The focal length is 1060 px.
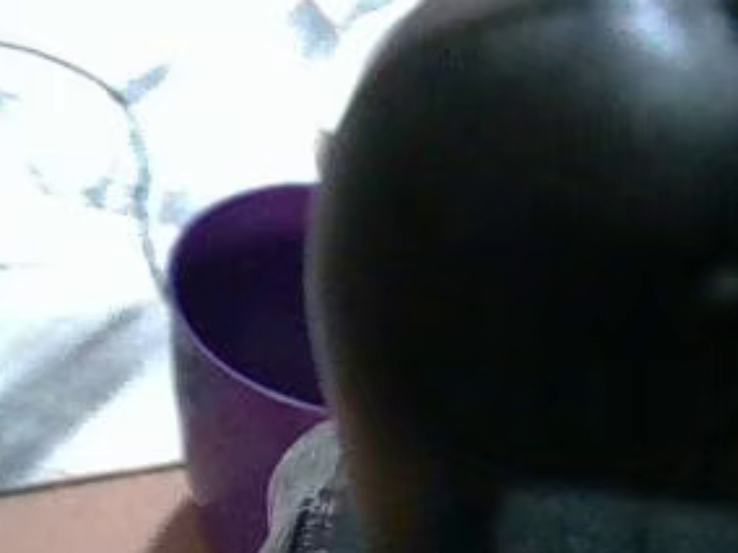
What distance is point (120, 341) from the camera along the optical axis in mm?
1147

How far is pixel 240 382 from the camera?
741 mm

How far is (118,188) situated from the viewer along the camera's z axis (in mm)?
1345

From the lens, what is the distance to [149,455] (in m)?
1.039

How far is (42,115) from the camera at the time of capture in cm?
142.6

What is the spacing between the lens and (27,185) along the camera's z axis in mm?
1312

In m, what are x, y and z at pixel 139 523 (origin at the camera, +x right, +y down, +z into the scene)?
(-0.213, 0.230, 0.980)

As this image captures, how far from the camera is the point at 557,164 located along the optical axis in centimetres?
4.7

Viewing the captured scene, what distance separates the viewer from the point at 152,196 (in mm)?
1346

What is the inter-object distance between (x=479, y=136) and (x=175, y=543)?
3.196 ft

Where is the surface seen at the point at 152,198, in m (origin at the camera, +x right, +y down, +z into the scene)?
(-0.266, -0.093, 1.342)

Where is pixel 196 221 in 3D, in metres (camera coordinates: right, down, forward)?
(-0.136, -0.041, 0.858)

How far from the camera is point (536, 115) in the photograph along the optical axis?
1.83 inches

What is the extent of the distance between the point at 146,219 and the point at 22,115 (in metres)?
0.248
